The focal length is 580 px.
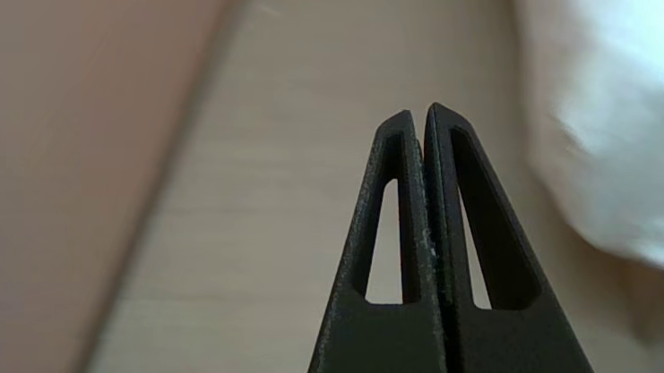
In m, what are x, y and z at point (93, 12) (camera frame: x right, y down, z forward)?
(-0.395, -0.290, 0.982)

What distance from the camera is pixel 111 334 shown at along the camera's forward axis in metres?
1.026

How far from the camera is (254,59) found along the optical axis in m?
1.532

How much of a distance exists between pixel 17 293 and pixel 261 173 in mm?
534

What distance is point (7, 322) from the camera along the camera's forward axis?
0.808 m

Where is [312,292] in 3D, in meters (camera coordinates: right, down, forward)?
(-0.032, 0.183, 1.030)

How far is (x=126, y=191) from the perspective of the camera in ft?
3.618

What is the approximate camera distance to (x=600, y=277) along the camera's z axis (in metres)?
0.989

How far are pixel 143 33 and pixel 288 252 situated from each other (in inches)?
20.31

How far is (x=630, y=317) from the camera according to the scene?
93.4cm

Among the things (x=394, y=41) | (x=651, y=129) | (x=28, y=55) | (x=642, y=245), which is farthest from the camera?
(x=394, y=41)

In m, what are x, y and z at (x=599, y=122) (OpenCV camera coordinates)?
(0.263, -0.063, 0.554)

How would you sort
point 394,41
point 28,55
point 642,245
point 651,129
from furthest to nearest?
point 394,41 → point 28,55 → point 642,245 → point 651,129

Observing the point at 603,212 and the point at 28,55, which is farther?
the point at 28,55

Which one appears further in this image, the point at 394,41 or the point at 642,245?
the point at 394,41

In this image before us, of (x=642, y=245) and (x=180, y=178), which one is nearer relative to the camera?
(x=642, y=245)

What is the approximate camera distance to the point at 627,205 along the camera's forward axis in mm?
616

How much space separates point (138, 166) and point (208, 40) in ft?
1.567

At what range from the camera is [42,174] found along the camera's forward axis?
0.867 meters

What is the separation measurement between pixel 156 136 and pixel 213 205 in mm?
188

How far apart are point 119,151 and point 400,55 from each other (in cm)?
74.3

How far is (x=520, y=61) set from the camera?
142.1cm

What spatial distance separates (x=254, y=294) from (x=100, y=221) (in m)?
0.289
